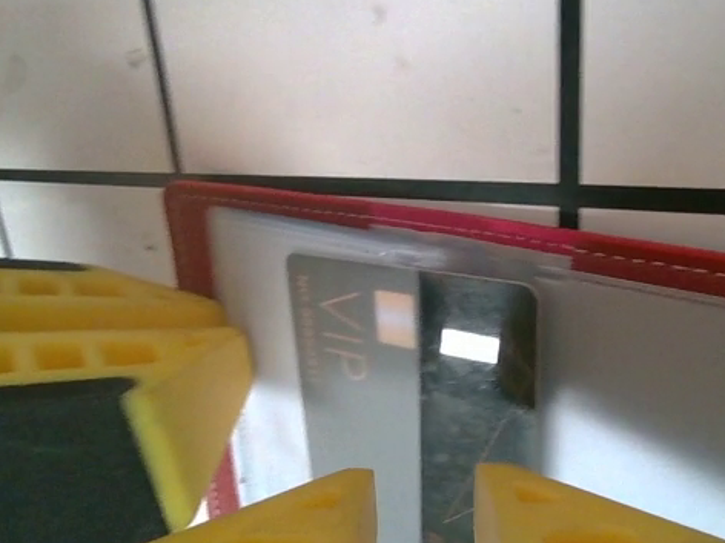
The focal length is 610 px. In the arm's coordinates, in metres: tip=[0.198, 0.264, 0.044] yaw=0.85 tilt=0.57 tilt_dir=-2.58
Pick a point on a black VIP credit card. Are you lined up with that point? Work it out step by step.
Black VIP credit card: at (417, 359)
Where the gripper would land: (490, 426)
Offset right in the image ≈ -0.015 m
Offset up in the image ≈ 0.011 m
Image right, in the arm's axes = (cos(yaw), sin(yaw)) = (cos(0.85), sin(0.85)) = (0.660, 0.751)
Image up, in the arm's axes = (-sin(yaw), cos(yaw)) = (-0.751, 0.660)
Move = offset right · image right + offset up · image up = -0.015 · (0.660, 0.751) + 0.011 · (-0.751, 0.660) = (-0.018, -0.004) m
Target = tip + move = (0.198, 0.264) + (-0.018, -0.004) = (0.180, 0.260) m
Length of the move = √((-0.018)² + (-0.004)²) = 0.018 m
Lined up (within 0.02 m)? 0.018 < 0.02, so yes
